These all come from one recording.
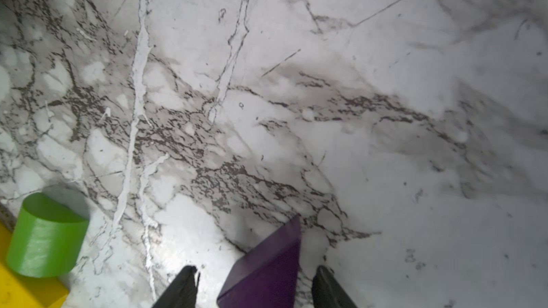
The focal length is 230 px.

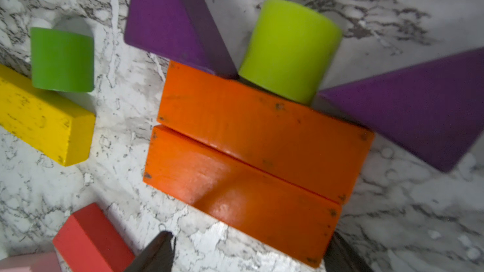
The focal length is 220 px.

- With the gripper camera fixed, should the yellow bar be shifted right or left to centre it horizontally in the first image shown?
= right
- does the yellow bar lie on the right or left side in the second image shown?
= left
